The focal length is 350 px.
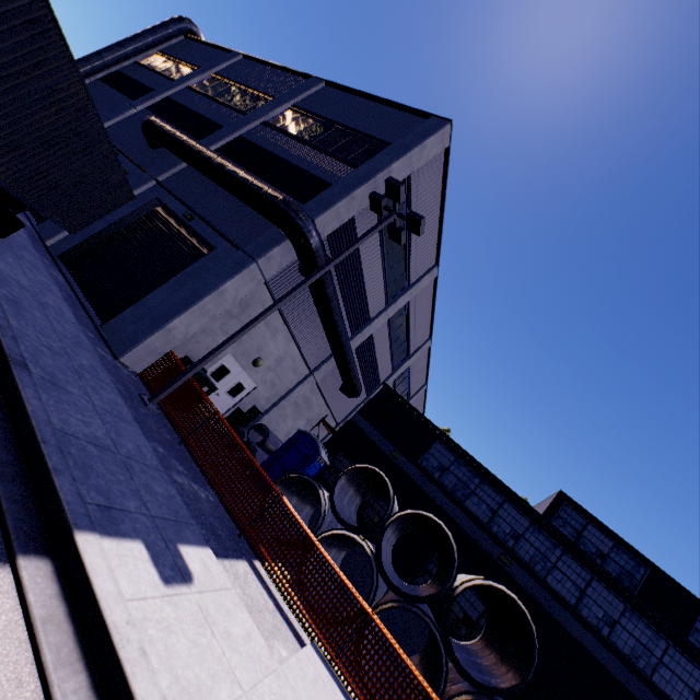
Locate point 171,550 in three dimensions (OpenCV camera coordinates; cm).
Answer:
(-243, 273, 477)

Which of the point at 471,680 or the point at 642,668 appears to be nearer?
the point at 471,680

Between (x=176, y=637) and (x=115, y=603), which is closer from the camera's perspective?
(x=115, y=603)

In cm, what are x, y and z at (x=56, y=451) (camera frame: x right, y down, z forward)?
(-352, 121, 420)

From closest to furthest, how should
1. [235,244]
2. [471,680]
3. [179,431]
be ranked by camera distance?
1. [471,680]
2. [179,431]
3. [235,244]

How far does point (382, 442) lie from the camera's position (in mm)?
17500

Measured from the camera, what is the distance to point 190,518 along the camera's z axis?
19.9 feet

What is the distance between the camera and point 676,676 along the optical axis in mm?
11984

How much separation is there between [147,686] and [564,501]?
20.0 metres

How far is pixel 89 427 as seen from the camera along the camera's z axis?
541cm

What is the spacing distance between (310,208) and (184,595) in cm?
1160

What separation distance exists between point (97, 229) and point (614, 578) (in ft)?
80.3

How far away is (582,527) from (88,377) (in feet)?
69.0

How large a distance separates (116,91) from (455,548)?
30.5 metres

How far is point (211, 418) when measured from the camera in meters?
9.57

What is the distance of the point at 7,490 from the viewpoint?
11.4 feet

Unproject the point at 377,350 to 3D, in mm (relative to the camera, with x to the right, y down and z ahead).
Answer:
(1802, 35, 22609)

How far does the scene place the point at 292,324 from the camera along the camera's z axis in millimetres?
15070

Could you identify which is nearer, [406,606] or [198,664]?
[198,664]

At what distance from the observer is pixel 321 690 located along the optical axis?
5414mm

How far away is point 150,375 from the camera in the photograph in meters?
10.7

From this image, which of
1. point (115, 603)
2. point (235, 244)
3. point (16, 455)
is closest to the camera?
point (115, 603)

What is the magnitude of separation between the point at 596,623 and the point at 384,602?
34.1ft
